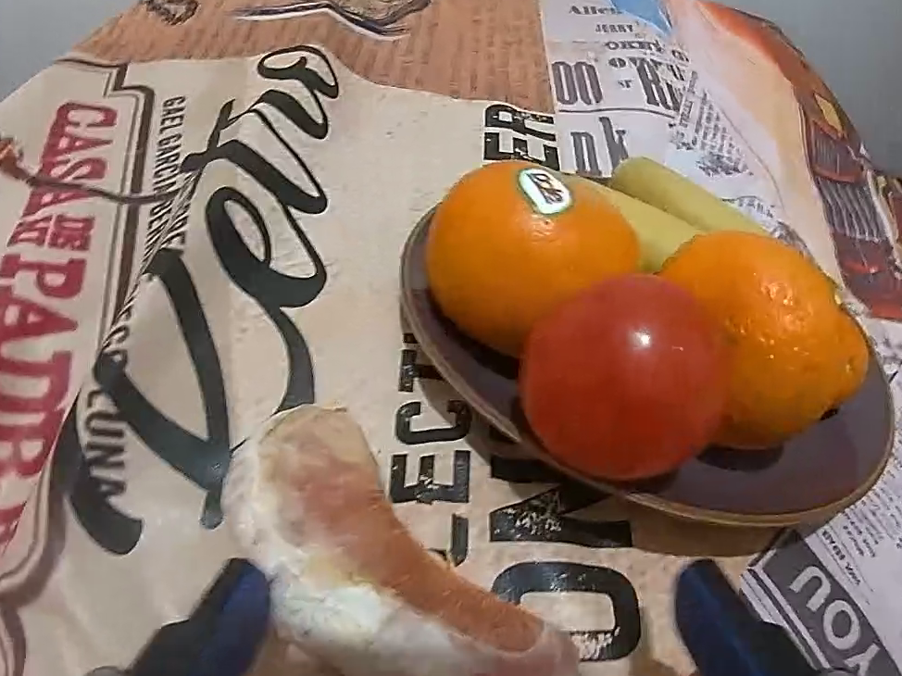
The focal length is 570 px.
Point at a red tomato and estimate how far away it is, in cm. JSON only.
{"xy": [623, 368], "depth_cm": 11.4}
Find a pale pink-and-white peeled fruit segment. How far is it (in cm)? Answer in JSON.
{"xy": [361, 593], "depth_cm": 11.4}
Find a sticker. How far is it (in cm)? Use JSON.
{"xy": [542, 187], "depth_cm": 14.3}
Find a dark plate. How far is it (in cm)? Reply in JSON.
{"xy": [804, 480], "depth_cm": 15.4}
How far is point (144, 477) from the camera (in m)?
0.14
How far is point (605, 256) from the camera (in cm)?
14.7
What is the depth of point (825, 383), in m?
0.14
